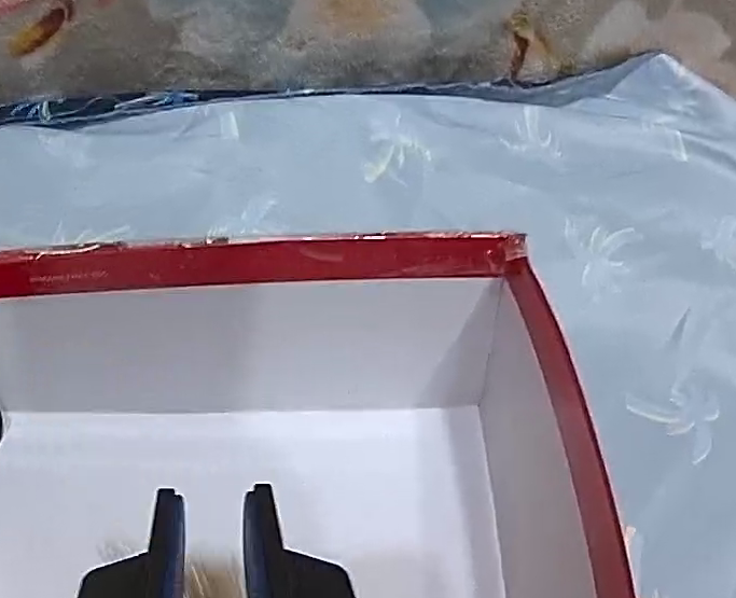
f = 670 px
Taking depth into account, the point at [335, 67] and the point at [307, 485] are 26 cm apart.
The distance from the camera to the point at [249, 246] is 22 cm.
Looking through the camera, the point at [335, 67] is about 40 cm away.
